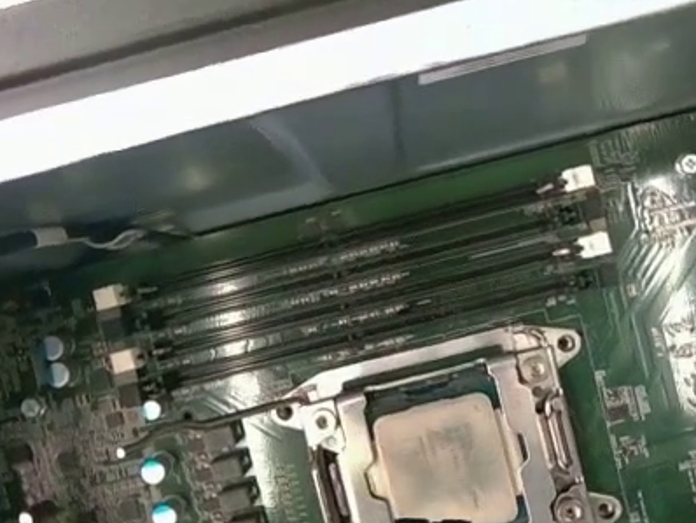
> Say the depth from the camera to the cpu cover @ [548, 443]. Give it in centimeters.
About 21.4 centimeters
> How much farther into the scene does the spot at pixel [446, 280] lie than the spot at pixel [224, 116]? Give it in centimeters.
About 14.3 centimeters
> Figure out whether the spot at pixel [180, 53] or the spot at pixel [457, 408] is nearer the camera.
The spot at pixel [180, 53]
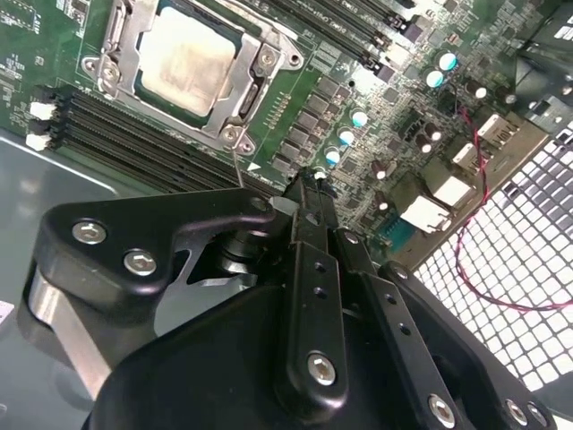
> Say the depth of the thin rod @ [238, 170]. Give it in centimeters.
About 21.5 centimeters
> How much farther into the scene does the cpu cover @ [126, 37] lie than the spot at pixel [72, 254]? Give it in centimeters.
About 11.0 centimeters
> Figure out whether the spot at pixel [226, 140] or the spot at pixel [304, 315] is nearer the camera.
The spot at pixel [304, 315]
